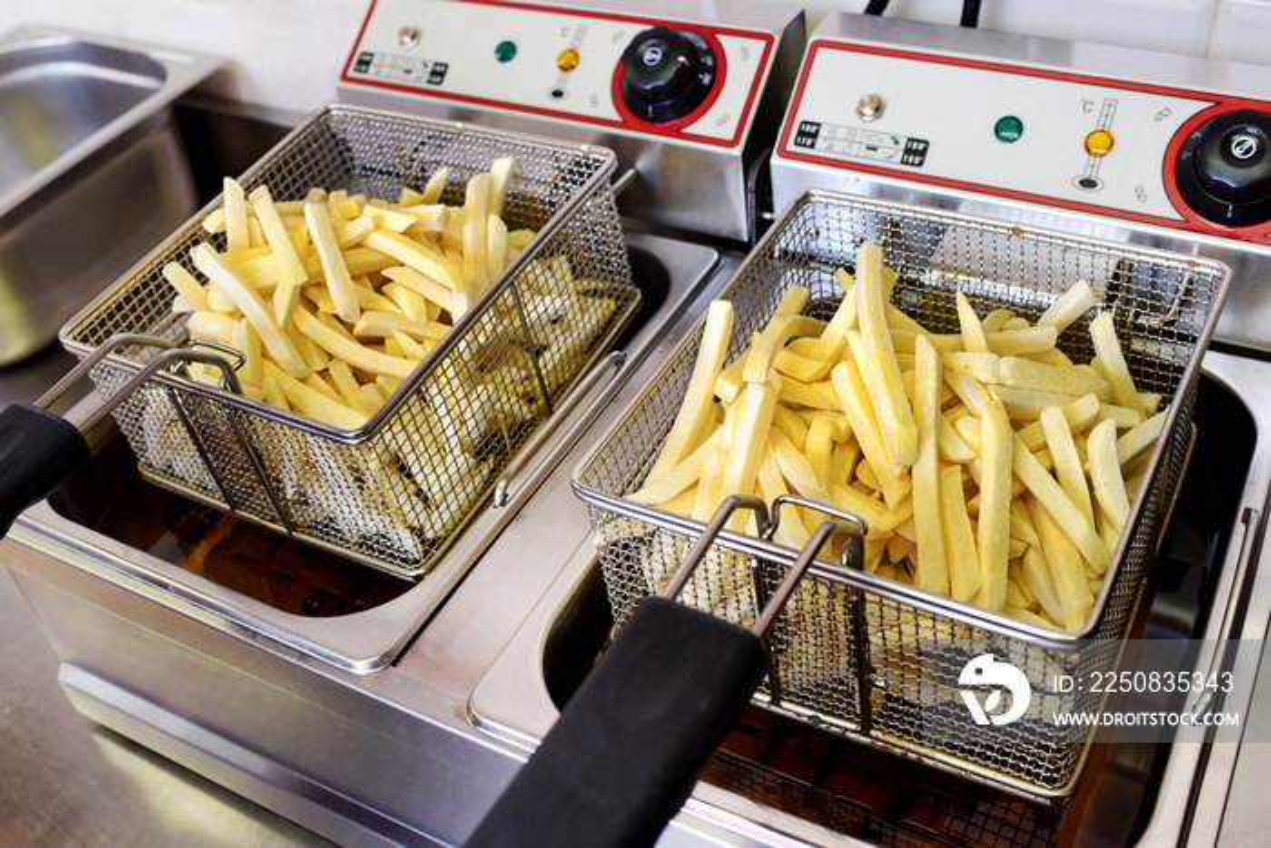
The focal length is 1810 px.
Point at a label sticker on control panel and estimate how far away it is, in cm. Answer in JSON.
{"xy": [861, 144], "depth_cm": 79.9}
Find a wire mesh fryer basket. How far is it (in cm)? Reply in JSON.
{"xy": [868, 616], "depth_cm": 62.2}
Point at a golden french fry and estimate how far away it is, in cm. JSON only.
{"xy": [881, 358], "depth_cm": 67.1}
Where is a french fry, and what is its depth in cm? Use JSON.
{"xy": [928, 473], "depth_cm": 64.7}
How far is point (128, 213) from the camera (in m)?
0.976
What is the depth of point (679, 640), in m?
0.536
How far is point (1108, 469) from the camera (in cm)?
65.0
